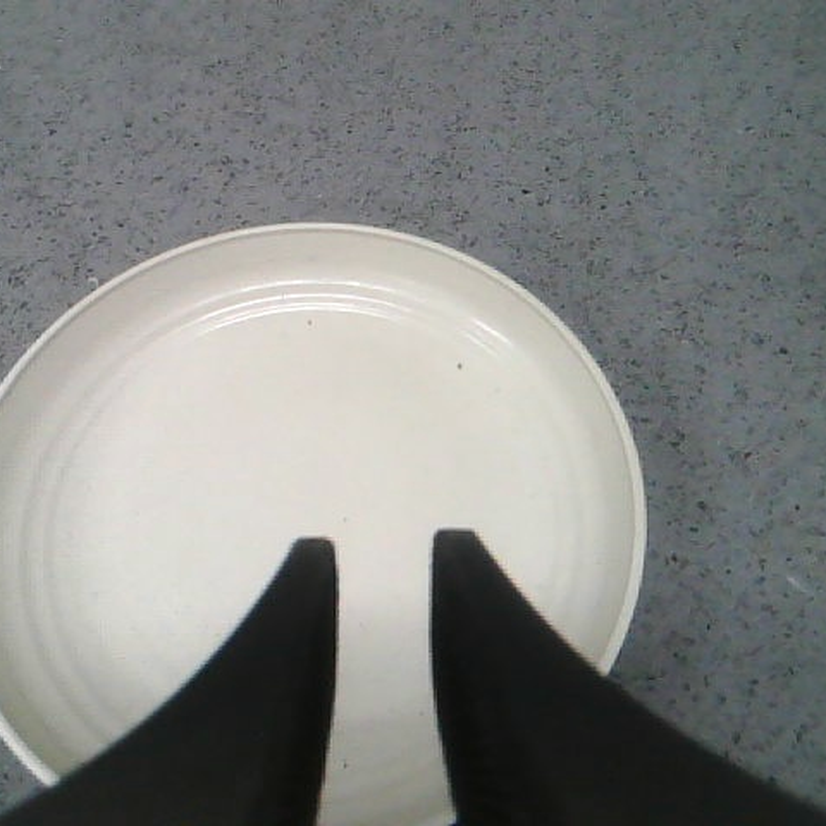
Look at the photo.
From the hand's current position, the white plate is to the left.
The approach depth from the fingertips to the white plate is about 17.3 centimeters.
